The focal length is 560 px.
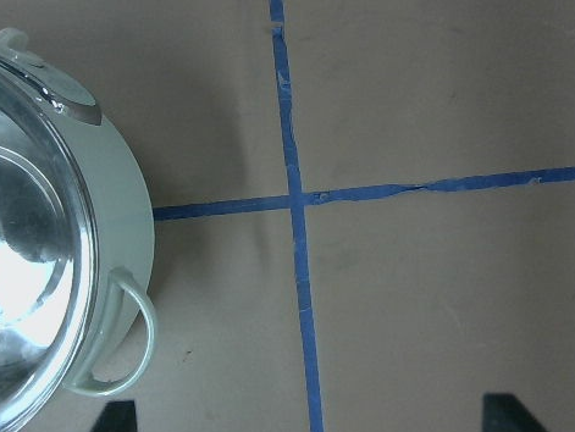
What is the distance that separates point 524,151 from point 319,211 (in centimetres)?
15.5

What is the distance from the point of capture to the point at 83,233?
0.302 m

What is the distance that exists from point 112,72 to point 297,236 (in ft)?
0.610

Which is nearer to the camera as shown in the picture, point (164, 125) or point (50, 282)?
point (50, 282)

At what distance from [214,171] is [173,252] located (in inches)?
2.71

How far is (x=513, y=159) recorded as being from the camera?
41.6 cm

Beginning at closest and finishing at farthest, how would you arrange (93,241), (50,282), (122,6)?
1. (93,241)
2. (50,282)
3. (122,6)

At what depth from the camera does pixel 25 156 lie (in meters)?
0.373

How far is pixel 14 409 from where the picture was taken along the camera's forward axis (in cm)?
30.7

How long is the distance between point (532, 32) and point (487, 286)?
7.38 inches

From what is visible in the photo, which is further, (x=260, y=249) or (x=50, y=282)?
(x=260, y=249)

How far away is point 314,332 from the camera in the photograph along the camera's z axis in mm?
430

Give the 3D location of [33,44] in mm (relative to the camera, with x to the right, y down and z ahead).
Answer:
(-193, -130, 419)

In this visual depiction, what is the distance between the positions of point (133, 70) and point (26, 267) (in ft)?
0.536

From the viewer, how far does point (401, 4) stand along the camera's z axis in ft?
1.346

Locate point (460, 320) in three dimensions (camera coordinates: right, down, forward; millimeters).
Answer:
(129, 78, 426)

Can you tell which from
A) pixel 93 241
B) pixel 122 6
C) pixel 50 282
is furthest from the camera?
pixel 122 6

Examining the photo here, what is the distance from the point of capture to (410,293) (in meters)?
0.426

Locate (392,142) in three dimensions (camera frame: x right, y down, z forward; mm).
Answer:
(77, -55, 418)

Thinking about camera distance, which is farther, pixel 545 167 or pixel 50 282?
pixel 545 167

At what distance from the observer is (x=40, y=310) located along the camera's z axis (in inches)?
15.27

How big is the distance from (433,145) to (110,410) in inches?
13.10

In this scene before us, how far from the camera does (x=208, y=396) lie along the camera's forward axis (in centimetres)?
43.6
